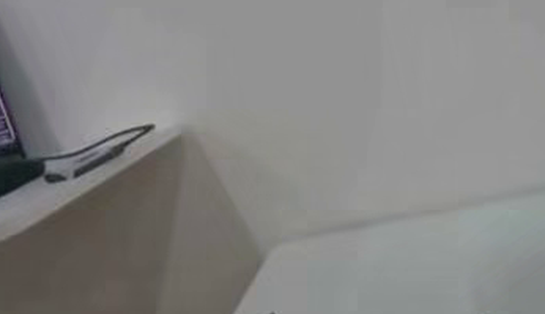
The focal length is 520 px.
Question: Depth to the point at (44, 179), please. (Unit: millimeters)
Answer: 624 millimeters

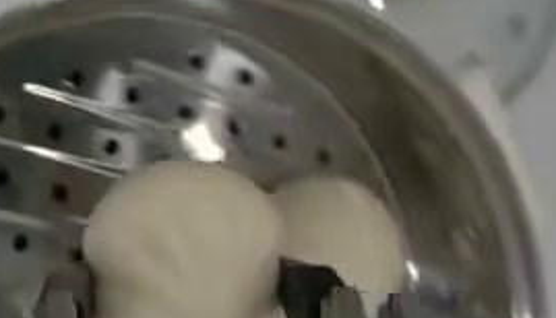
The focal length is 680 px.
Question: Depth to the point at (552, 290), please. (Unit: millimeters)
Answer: 628 millimeters

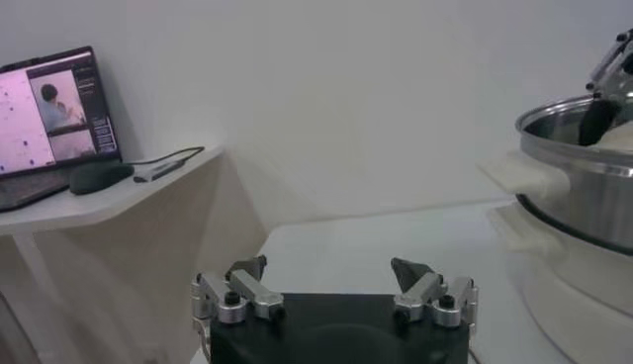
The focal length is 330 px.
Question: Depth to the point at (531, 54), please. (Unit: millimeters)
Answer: 571 millimeters

